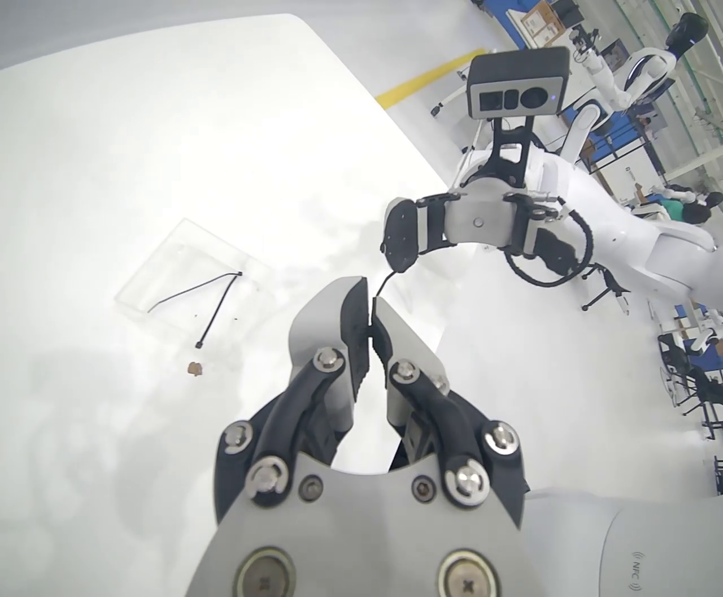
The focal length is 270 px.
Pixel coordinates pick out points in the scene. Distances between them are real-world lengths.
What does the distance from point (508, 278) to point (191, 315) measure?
91.25 inches

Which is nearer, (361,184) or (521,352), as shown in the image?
(361,184)

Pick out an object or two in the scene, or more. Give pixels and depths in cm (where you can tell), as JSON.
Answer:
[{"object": "thin black zip tie", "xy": [383, 285]}, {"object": "clear flat tray", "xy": [170, 247]}, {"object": "small brown crumb", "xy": [195, 368], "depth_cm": 24.9}]

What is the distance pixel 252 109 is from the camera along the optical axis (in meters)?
0.371

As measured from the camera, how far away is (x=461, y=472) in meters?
0.060

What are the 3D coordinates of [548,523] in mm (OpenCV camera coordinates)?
(243, 305, 340)

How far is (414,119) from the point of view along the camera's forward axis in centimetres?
204.1

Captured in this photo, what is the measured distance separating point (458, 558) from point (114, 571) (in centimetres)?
29.3

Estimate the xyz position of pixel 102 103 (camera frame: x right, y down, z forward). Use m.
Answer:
(-0.288, -0.211, 0.265)

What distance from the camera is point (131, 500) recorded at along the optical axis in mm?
198

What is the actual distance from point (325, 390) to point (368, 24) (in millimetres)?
3094

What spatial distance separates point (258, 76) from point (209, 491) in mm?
537

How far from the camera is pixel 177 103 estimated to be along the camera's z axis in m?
0.312

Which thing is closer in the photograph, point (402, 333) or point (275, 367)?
point (402, 333)

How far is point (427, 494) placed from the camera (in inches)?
2.30

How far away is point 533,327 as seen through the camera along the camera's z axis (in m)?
2.148

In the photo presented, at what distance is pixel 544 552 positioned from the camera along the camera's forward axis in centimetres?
31.4
